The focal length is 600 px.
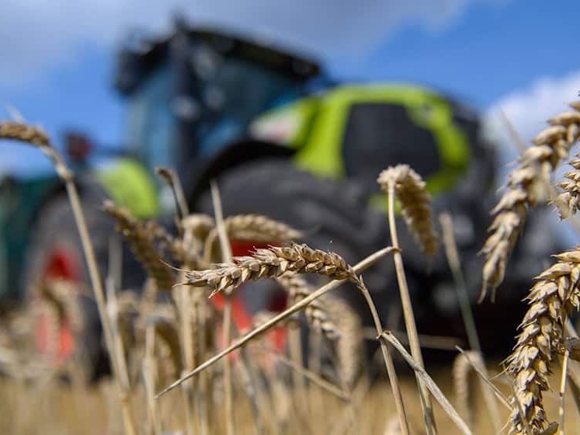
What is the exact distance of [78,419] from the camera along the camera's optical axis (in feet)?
5.99

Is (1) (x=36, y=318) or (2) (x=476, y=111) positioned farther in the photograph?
(2) (x=476, y=111)

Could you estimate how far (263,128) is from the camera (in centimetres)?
326

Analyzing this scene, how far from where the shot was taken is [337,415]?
1327 mm

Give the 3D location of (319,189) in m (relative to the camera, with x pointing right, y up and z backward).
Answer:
(0.11, 0.11, -2.31)

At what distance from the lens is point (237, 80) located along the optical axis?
11.8ft

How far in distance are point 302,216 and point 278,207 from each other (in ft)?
0.57

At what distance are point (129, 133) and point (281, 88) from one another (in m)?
1.30

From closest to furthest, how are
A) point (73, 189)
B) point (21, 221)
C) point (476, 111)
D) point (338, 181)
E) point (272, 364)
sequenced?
point (73, 189)
point (272, 364)
point (338, 181)
point (476, 111)
point (21, 221)

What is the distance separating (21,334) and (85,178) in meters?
1.73

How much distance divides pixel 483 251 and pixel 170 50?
3526mm

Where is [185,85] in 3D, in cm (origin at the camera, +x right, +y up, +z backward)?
(-60, 76, -345)

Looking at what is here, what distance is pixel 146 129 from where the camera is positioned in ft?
13.1

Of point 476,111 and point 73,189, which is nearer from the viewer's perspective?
point 73,189

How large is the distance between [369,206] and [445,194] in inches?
12.7

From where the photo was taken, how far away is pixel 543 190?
320mm

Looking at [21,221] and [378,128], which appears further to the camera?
[21,221]

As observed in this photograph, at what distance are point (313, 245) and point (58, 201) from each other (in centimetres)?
253

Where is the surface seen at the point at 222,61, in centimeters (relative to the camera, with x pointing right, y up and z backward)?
(-41, 94, -360)

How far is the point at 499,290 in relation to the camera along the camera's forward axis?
7.55 feet

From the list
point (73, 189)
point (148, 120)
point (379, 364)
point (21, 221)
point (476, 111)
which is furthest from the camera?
point (21, 221)

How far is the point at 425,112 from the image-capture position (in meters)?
2.84

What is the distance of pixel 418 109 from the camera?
2.82 m
